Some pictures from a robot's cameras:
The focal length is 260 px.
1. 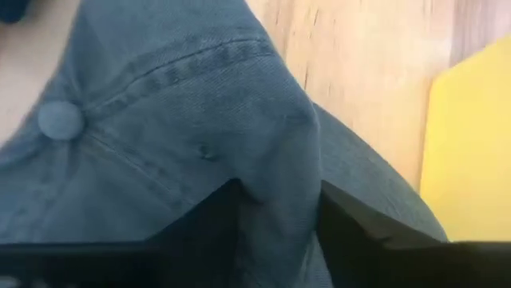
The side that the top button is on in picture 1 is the left.
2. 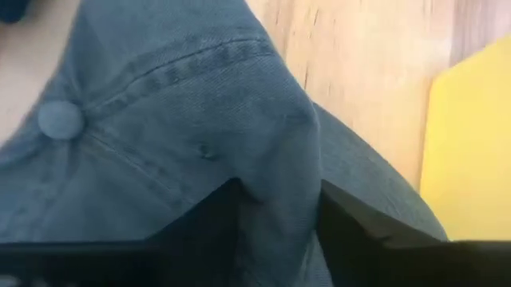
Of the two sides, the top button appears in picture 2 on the left.
